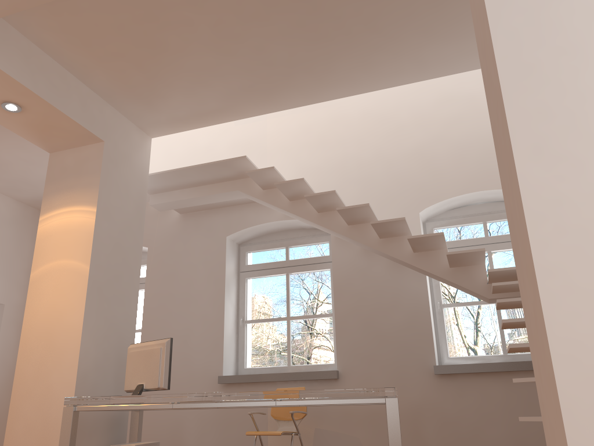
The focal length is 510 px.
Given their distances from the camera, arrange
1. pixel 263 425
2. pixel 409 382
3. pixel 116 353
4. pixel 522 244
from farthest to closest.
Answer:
1. pixel 263 425
2. pixel 409 382
3. pixel 116 353
4. pixel 522 244

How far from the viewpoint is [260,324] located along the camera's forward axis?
7.97 m

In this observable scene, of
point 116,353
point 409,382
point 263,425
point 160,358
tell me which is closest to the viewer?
point 160,358

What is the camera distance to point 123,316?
4.65m

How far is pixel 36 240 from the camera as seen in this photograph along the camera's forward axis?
4.61 m

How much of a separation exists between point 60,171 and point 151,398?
2.48 metres

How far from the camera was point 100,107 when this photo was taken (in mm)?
4735

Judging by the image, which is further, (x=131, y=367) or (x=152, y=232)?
(x=152, y=232)

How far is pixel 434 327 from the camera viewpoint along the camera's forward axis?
5.43 metres

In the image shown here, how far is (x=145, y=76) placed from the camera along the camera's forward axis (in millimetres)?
4482

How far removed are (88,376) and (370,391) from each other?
7.67ft

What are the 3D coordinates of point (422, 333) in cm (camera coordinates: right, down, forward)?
(125, 109, 512)

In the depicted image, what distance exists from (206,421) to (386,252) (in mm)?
2710

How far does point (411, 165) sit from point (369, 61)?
1689mm

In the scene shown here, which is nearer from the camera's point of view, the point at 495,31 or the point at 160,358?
the point at 495,31

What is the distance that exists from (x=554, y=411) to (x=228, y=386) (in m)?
4.74

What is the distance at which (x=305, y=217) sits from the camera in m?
5.21

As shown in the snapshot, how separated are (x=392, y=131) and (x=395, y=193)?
77 cm

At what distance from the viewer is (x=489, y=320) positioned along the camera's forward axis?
691 cm

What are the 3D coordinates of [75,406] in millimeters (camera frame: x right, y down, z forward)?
(-1517, 1255, 3527)

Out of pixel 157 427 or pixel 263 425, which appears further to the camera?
pixel 157 427

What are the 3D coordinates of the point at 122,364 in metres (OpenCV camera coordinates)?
(-1.54, 1.25, 4.56)

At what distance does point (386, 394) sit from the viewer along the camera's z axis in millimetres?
3194
